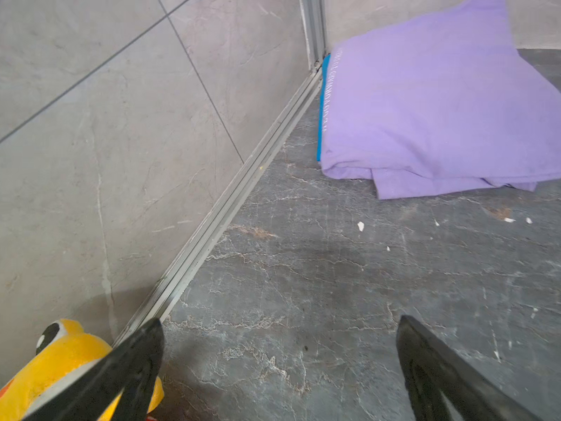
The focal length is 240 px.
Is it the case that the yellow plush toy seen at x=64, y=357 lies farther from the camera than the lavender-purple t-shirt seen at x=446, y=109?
No.
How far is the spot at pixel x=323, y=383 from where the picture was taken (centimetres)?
About 19.5 cm.
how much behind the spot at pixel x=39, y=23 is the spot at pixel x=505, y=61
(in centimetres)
About 8.6 cm.
